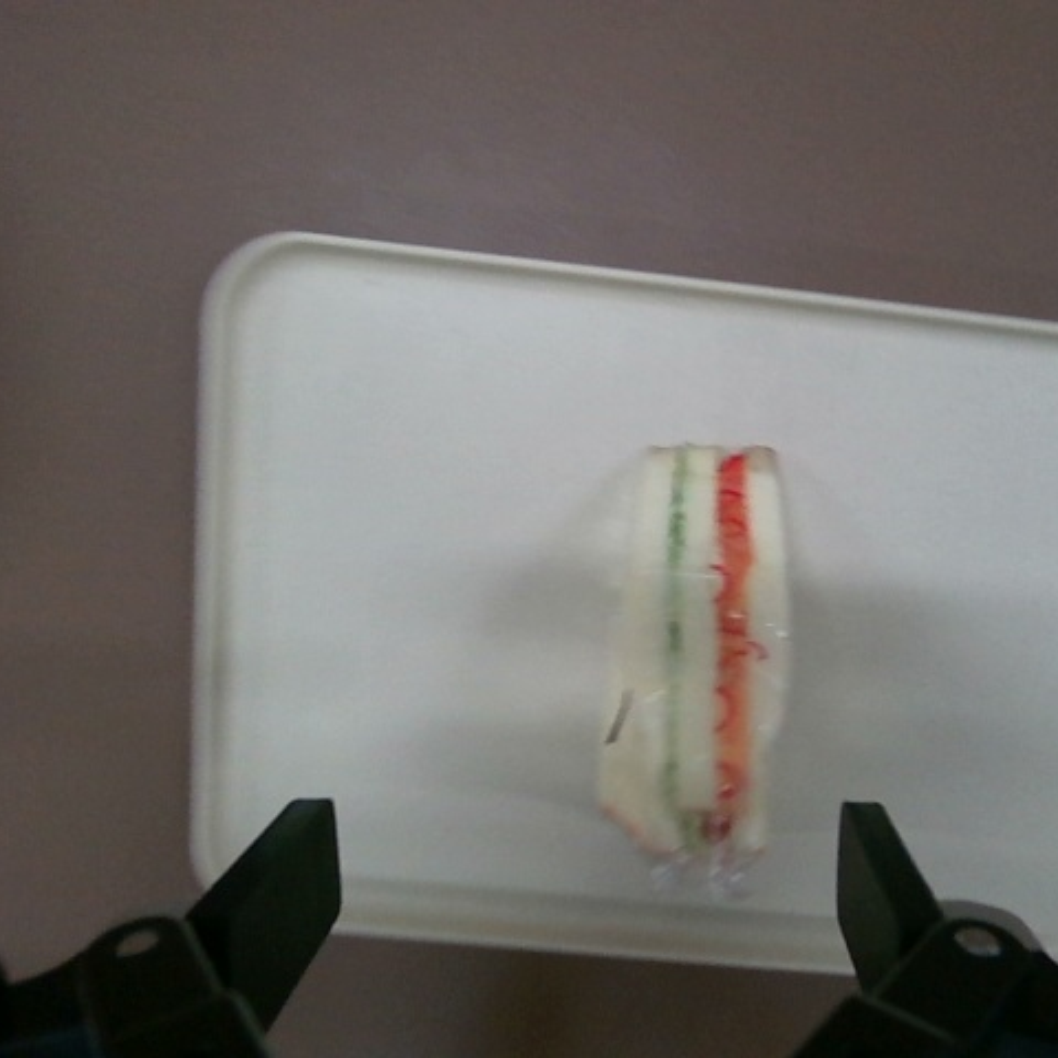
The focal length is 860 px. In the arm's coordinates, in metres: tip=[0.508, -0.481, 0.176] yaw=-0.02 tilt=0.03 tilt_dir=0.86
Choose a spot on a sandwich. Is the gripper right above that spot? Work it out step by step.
Sandwich: pixel (702, 664)
Spot straight below the gripper: (612, 638)
Offset right in the image ~ 0.028 m
Offset up in the image ~ 0.000 m
Image right, in the arm's axes = (cos(yaw), sin(yaw)) = (cos(-0.02), sin(-0.02)) = (1.000, -0.020)
Image up, in the arm's axes = (-sin(yaw), cos(yaw)) = (0.020, 1.000)
Move = offset right * image right + offset up * image up = 0.028 * (1.000, -0.020) + 0.000 * (0.020, 1.000) = (0.028, -0.001) m
Target = tip + move = (0.508, -0.481) + (0.028, -0.001) = (0.536, -0.482) m
Distance to move = sqrt(0.028**2 + (-0.001)**2) = 0.028 m
Lined up (within 0.02 m)? 0.028 >= 0.02, so no
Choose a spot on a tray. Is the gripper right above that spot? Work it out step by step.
Tray: pixel (391, 554)
Spot straight below the gripper: (612, 638)
Offset right in the image ~ -0.084 m
Offset up in the image ~ 0.025 m
Image right, in the arm's axes = (cos(yaw), sin(yaw)) = (cos(-0.02), sin(-0.02)) = (1.000, -0.020)
Image up, in the arm's axes = (-sin(yaw), cos(yaw)) = (0.020, 1.000)
Move = offset right * image right + offset up * image up = -0.084 * (1.000, -0.020) + 0.025 * (0.020, 1.000) = (-0.084, 0.027) m
Target = tip + move = (0.508, -0.481) + (-0.084, 0.027) = (0.424, -0.454) m
Distance to move = sqrt((-0.084)**2 + 0.027**2) = 0.088 m
Lined up (within 0.02 m)? 0.088 >= 0.02, so no
